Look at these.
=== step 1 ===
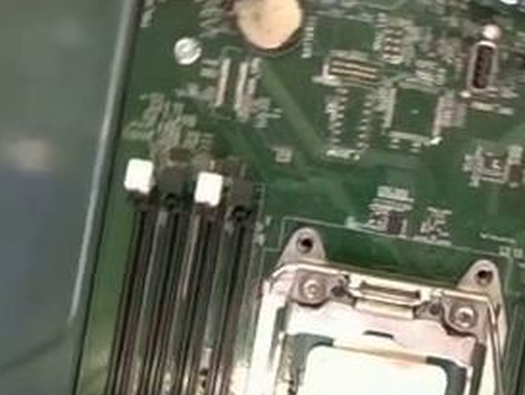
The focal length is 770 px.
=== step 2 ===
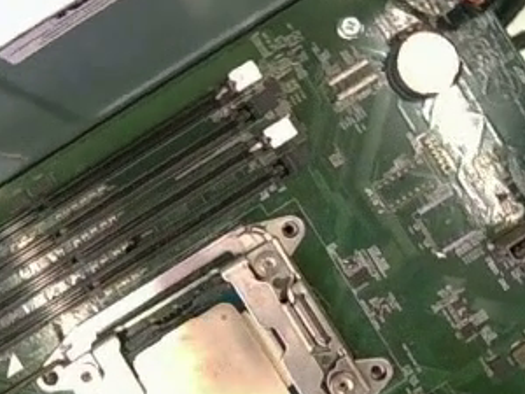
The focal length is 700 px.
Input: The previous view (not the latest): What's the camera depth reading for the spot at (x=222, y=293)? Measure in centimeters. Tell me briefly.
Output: Close to 23.8 cm.
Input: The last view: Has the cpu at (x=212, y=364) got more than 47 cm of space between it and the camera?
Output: No.
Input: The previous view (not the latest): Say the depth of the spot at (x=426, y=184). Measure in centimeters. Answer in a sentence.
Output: The camera is 23.1 cm from the spot at (x=426, y=184).
